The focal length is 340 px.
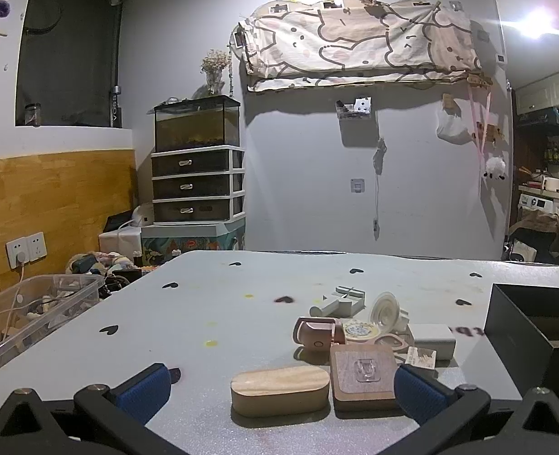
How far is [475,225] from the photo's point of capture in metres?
1.235

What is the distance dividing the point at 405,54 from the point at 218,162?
84.4cm

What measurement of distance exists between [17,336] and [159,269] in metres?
0.344

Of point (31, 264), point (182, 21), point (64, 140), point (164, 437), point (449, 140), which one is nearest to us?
point (164, 437)

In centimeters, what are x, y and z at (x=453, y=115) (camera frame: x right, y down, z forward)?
(68.3, -47.4, 117.9)

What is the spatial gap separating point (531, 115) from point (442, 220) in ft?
7.993

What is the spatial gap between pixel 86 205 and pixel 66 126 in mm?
335

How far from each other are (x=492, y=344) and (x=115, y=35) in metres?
1.911

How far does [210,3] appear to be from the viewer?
1314mm

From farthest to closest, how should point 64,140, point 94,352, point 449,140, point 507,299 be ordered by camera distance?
point 449,140 → point 64,140 → point 94,352 → point 507,299

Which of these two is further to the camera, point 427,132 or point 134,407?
point 427,132

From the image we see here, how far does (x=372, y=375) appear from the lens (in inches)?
10.81

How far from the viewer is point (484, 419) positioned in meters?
0.071

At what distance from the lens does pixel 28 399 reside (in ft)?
0.219

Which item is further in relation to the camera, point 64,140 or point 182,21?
point 182,21

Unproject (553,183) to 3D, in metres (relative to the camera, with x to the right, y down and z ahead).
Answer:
(2.346, -0.511, 2.214)

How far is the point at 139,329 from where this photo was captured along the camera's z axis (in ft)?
1.373

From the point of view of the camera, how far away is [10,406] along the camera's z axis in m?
0.061

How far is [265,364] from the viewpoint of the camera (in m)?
0.335

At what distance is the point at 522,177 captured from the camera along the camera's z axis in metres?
2.777

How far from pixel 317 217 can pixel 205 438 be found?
3.936 ft

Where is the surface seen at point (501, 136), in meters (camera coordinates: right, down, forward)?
(0.891, -0.413, 1.138)
